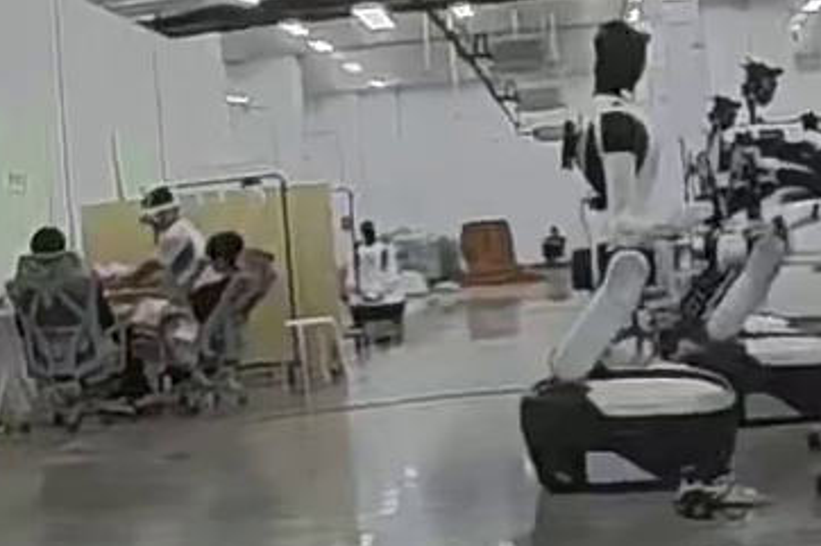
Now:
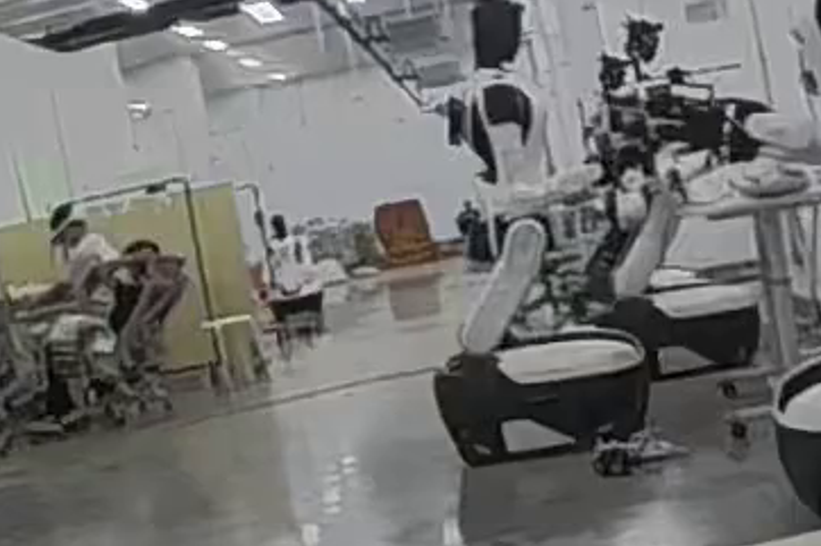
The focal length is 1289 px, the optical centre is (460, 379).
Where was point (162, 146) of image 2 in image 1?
[258, 140]
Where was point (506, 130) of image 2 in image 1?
[621, 158]
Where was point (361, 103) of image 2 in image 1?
[460, 118]
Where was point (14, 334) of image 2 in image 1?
[98, 311]
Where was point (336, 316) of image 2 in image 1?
[414, 327]
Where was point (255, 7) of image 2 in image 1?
[365, 12]
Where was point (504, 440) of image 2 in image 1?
[586, 471]
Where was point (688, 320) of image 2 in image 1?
[777, 368]
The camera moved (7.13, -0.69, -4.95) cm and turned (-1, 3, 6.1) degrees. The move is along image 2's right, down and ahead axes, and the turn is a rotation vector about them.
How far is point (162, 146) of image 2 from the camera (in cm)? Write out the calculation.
Same point in image 1: (258, 140)
Lens distortion: small
With the camera's turn undone = (258, 140) rotated by (1, -3, -6.1) degrees = (162, 141)
Disparity in y = 141 - 146 = -5 px, too small to triangulate
Estimated depth ≈ 857.4 cm
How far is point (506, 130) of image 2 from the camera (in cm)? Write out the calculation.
Same point in image 1: (621, 158)
Lens distortion: small
With the camera's turn undone = (621, 158) rotated by (1, -3, -6.1) degrees = (528, 124)
Disparity in x = 528 - 506 = 22 px
Pixels from centre = 528 - 460 = 68 px
Depth = (focal length × move right - pixels from centre × move ahead) / disparity = (1289 × 7.13 - 68 × (-4.95)) / 22 = (9190.57 - (-336.6)) / 22 = 9527.17 / 22 = 433.1 cm
